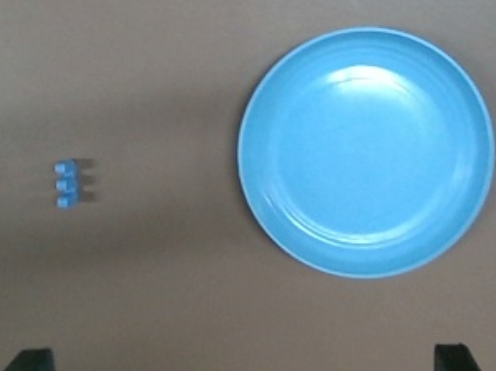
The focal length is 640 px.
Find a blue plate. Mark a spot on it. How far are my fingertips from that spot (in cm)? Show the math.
Where the fingertips would meet: at (246, 355), depth ≈ 16.4 cm
Blue plate: at (369, 143), depth ≈ 51.5 cm
Forward = object depth - fingertip depth = 51.5 - 16.4 = 35.1 cm
Right of the fingertips ≈ 7.5 cm
Down from the fingertips ≈ -4.3 cm
Straight-line distance = sqrt(forward^2 + right^2 + down^2) = sqrt(35.1^2 + 7.5^2 + (-4.3)^2) = 36.1 cm
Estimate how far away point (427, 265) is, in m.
0.530
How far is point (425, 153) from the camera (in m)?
0.514
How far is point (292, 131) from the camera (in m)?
0.514
